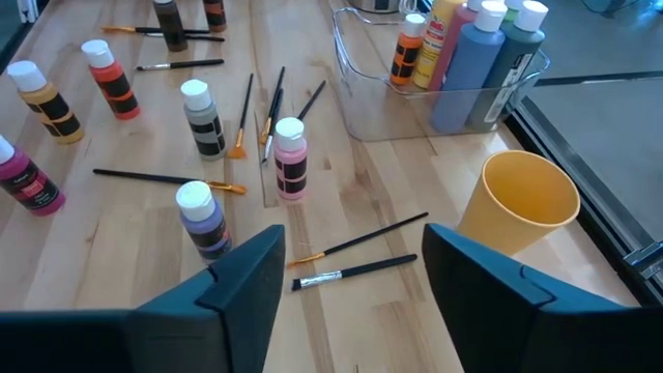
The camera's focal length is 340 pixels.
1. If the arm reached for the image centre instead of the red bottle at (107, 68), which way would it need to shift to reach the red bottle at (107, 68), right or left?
left
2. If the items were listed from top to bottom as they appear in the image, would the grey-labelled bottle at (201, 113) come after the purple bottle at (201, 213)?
no
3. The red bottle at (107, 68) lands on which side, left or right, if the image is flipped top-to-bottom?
left
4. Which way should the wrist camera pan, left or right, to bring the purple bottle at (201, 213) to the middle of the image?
left
